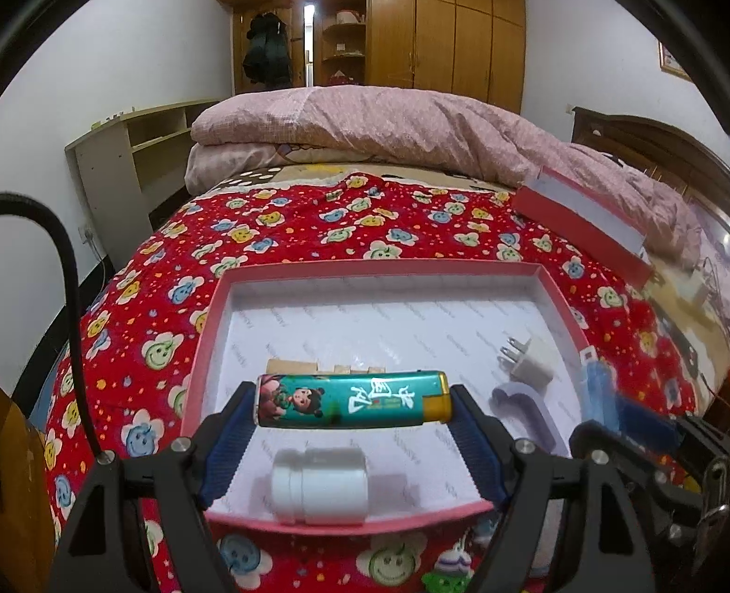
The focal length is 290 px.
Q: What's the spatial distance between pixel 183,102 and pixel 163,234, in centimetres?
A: about 131.0 centimetres
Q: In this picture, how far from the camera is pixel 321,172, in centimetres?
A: about 57.4 centimetres
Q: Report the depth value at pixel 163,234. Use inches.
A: about 13.7 inches
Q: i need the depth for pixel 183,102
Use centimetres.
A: about 101.4 centimetres
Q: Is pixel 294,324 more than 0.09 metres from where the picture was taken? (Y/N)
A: Y
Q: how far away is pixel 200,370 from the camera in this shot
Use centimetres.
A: about 15.0 centimetres
